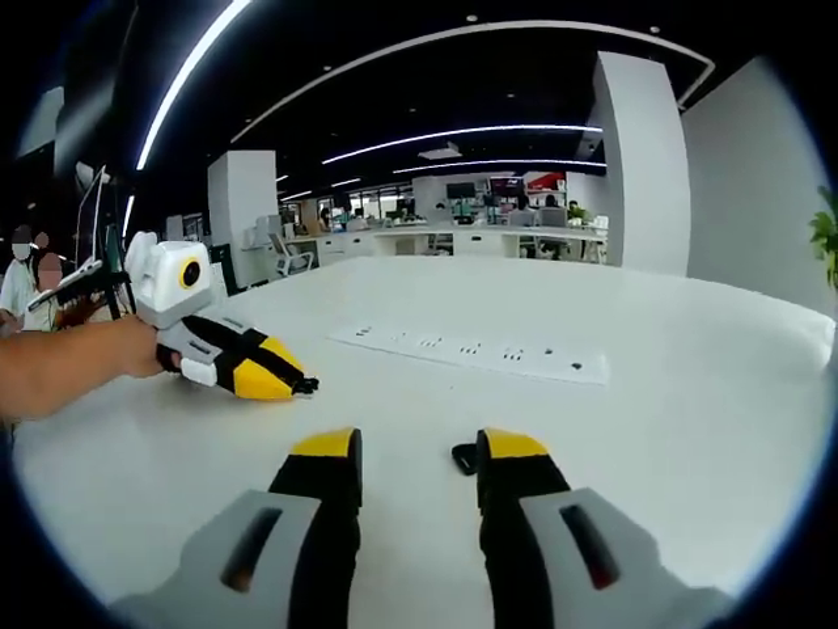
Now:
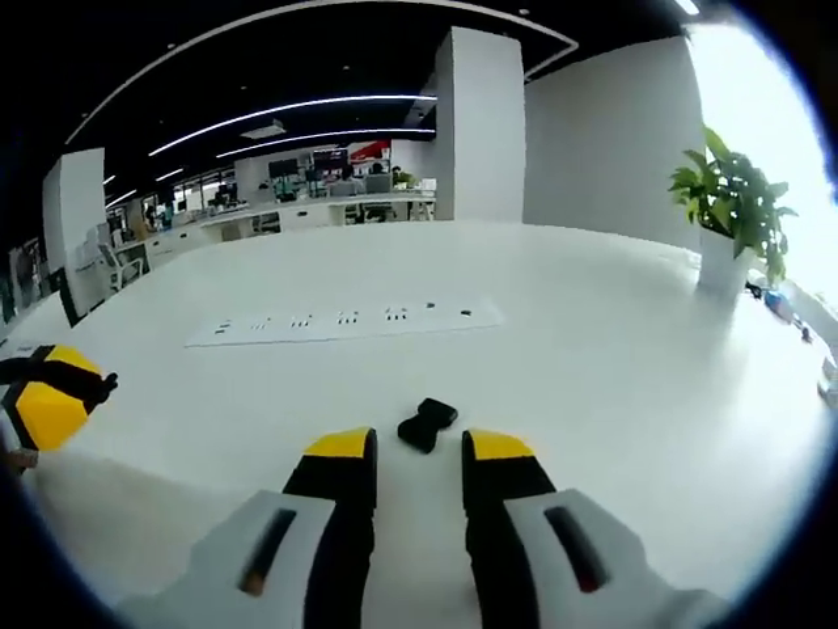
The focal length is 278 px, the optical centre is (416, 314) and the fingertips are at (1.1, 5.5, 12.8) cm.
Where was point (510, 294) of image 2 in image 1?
[630, 354]
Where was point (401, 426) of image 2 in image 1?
[454, 449]
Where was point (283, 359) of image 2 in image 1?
[400, 369]
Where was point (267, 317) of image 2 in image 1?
[403, 332]
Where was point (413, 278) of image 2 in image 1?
[542, 321]
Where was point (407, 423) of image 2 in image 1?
[461, 448]
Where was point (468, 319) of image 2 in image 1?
[577, 372]
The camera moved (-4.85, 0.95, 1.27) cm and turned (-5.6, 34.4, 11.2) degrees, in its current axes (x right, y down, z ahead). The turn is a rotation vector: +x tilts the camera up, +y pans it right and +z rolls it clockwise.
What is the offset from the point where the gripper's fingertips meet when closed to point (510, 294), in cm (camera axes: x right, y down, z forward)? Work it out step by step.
Same point in image 1: (630, 354)
Lens distortion: too large to triangulate
Estimated depth ≈ 31.5 cm
Right of the camera ≈ 11.0 cm
Down from the camera ≈ -2.4 cm
From the fingertips = (right, down, depth) − fingertips = (11.0, -2.4, 31.5) − (1.1, 5.5, 12.8) = (9.9, -7.9, 18.7) cm
If I closed now, would that point be between the fingertips? no
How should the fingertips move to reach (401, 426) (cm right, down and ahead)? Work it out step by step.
Same point in image 1: (454, 449)
Lens distortion: too large to triangulate
Estimated depth ≈ 13.4 cm
Right of the camera ≈ -0.8 cm
Down from the camera ≈ 5.7 cm
From the fingertips = (right, down, depth) − fingertips = (-0.8, 5.7, 13.4) − (1.1, 5.5, 12.8) = (-1.9, 0.2, 0.6) cm
If I closed now, would that point be between the fingertips? maybe
